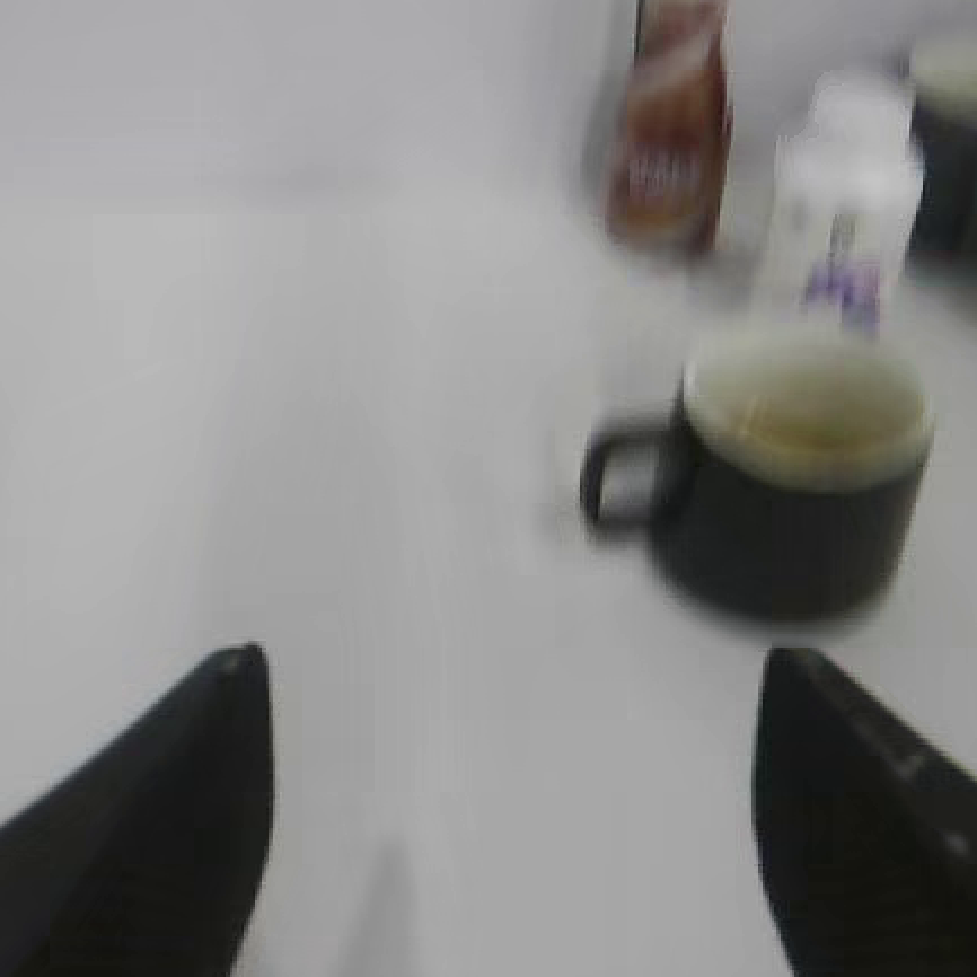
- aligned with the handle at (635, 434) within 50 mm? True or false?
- false
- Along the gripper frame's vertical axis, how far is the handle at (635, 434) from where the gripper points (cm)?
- The TCP, moving up or down in the end effector's frame to center on the handle at (635, 434), needs to go 5.7 cm down.
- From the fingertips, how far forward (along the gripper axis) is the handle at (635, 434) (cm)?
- Still 24.3 cm.
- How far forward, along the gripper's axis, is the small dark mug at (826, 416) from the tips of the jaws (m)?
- It's 0.270 m.
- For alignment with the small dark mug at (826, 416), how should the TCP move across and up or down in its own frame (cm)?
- It's 11.7 cm right and 6.1 cm down in the gripper's frame.
